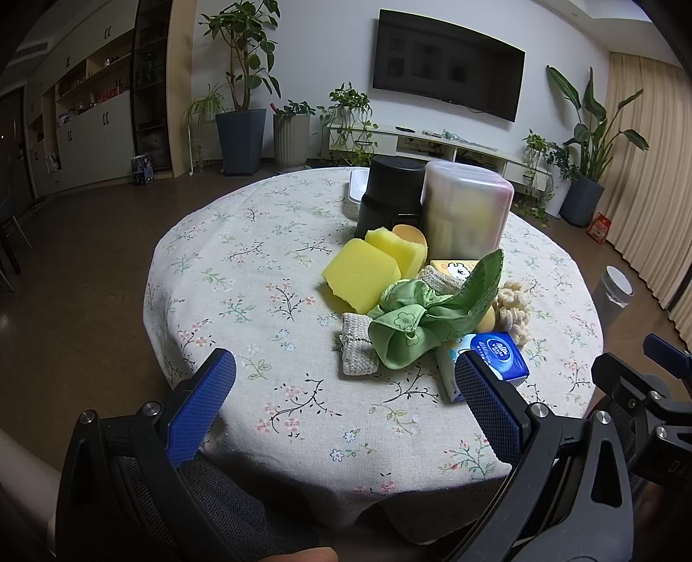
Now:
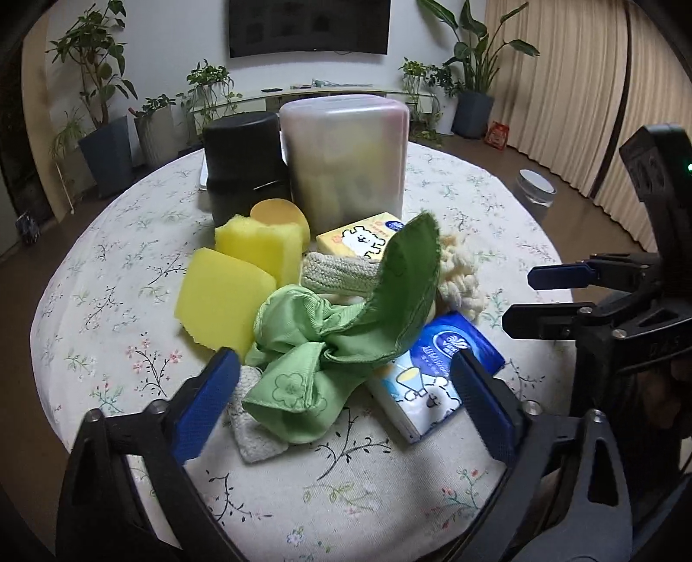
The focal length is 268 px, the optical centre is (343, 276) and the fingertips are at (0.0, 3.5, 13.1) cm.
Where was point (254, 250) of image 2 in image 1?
[394, 252]
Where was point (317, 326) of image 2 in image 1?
[426, 301]
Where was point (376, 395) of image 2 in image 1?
[440, 364]
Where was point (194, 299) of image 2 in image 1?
[342, 268]
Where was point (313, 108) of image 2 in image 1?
[450, 172]
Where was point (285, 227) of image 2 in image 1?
[416, 245]
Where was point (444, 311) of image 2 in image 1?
[500, 329]
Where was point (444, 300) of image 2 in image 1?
[501, 321]
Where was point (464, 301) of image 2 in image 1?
[513, 326]
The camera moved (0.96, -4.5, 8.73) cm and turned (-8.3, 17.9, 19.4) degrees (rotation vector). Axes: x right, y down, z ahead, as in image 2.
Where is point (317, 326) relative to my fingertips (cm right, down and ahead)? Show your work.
In image 1: (426, 301)
Lens distortion: small
With the camera's turn undone = (426, 301) rotated by (8.3, -17.9, -19.4) degrees = (338, 248)
Disparity in y = 248 - 326 = -78 px
Pixels from centre = 248 - 276 = -28 px
Depth = (focal length × move down - pixels from centre × move ahead) / disparity = (268 × (-4.5) - (-28) × 8.73) / (-78) = (-1206 - (-244.44)) / (-78) = -961.56 / (-78) = 12.3 cm
Right of the camera = (x - centre x) × depth / focal length = (317 - 343) × 12.3 / 268 = -1.2 cm
Down from the camera = (y - centre y) × depth / focal length = (326 - 276) × 12.3 / 268 = 2.3 cm
From the fingertips = (right, down, depth) - fingertips = (-1.2, 2.3, 12.3) - (0.0, 3.5, 13.1) = (-1.2, -1.2, -0.8) cm
Would the fingertips close on that exact spot? maybe
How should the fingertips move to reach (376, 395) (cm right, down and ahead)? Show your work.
In image 1: (440, 364)
Lens distortion: small
With the camera's turn undone = (440, 364) rotated by (8.3, -17.9, -19.4) degrees = (367, 299)
Disparity in y = 299 - 395 = -96 px
Pixels from centre = 299 - 276 = 23 px
Depth = (focal length × move down - pixels from centre × move ahead) / disparity = (268 × (-4.5) - 23 × 8.73) / (-96) = (-1206 - 200.79) / (-96) = -1406.79 / (-96) = 14.7 cm
Right of the camera ≈ 1.9 cm
Down from the camera ≈ 7.1 cm
From the fingertips = (right, down, depth) - fingertips = (1.9, 7.1, 14.7) - (0.0, 3.5, 13.1) = (1.9, 3.6, 1.6) cm
Would the fingertips close on that exact spot? no
